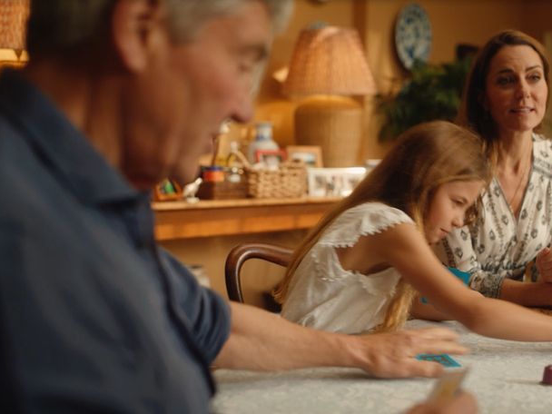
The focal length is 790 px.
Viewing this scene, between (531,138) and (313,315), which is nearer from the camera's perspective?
(313,315)

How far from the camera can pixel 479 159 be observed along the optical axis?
1.80m

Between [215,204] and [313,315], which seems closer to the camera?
[313,315]

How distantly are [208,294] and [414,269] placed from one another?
1.73 ft

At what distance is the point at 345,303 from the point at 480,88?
984mm

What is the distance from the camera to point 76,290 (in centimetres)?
67

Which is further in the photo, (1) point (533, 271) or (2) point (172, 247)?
(2) point (172, 247)

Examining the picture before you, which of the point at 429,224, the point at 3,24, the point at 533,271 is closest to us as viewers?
the point at 429,224

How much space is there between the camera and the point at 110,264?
0.71 metres

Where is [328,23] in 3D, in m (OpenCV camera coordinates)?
(0.30, -1.07, 4.59)

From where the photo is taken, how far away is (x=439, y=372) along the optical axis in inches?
48.5

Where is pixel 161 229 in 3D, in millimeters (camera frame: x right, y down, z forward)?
(-467, 91, 3270)

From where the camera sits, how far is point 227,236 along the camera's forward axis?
4.11m

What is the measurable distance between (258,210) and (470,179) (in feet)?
6.52

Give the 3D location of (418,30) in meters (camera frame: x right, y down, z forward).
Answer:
(0.94, -1.17, 5.17)

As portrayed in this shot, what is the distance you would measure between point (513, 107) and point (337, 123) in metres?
1.95

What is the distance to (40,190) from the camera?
690mm

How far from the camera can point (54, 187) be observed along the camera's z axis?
0.71 m

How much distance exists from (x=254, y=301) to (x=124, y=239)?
140 inches

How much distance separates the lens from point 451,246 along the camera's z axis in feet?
6.95

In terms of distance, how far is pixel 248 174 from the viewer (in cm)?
365

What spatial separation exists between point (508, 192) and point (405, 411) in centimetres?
142

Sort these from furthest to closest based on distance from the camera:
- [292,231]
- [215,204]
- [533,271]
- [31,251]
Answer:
[292,231] > [215,204] > [533,271] > [31,251]
